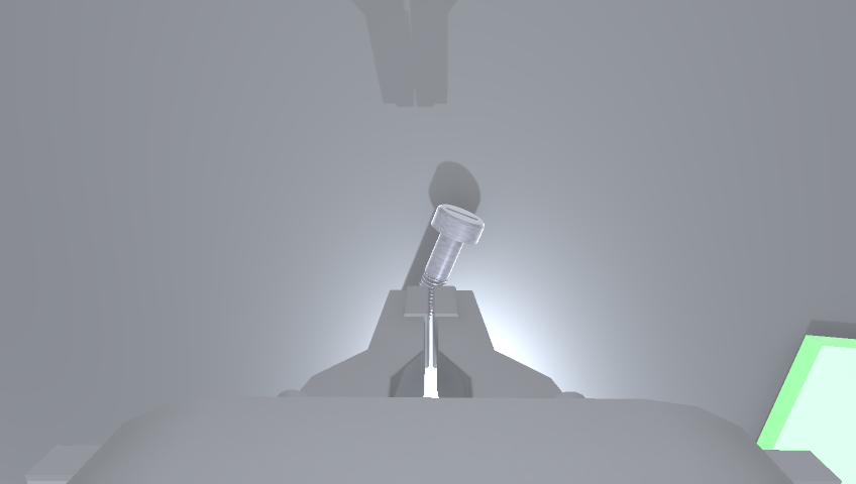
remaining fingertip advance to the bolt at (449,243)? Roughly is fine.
approx. 2 inches
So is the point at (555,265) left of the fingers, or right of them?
right
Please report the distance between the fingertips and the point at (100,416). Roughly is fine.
approx. 8 inches
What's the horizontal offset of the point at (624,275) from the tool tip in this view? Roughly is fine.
right 3 inches
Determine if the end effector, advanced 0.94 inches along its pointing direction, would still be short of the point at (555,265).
yes
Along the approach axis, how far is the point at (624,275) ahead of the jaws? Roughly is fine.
approx. 2 inches
